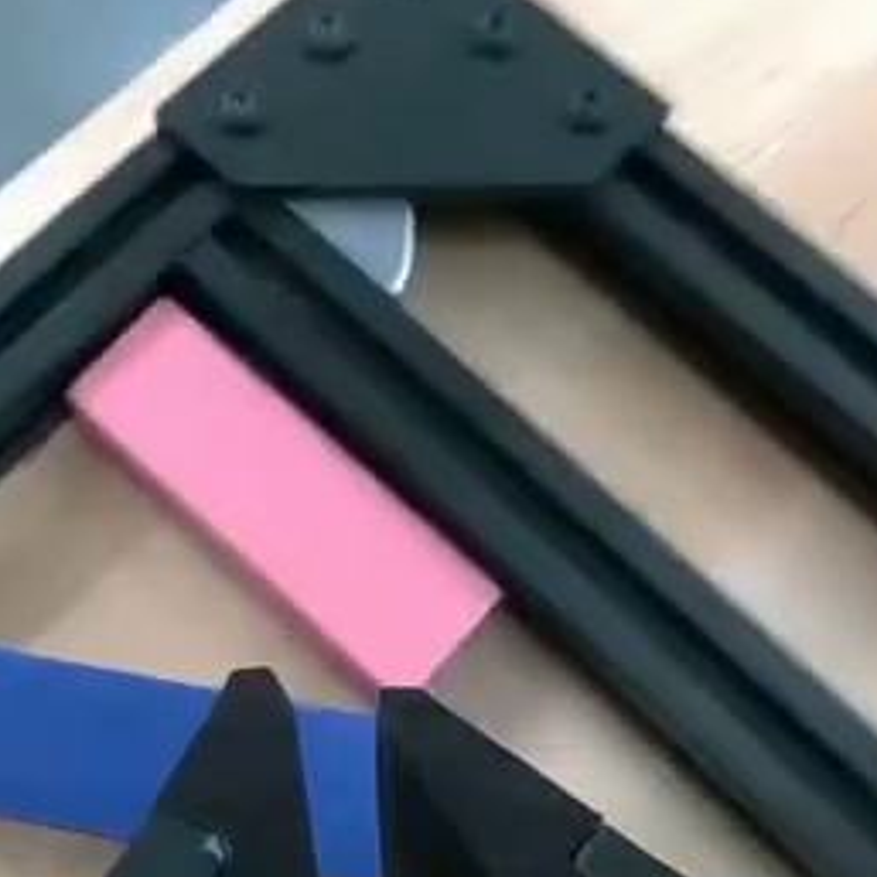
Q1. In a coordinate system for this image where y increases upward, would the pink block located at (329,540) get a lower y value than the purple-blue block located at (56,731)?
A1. No

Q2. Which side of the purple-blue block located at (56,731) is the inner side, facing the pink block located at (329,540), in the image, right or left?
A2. Right

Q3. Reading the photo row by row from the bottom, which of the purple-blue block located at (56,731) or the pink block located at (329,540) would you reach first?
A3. The purple-blue block

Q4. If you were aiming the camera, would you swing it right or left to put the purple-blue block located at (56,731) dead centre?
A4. Left

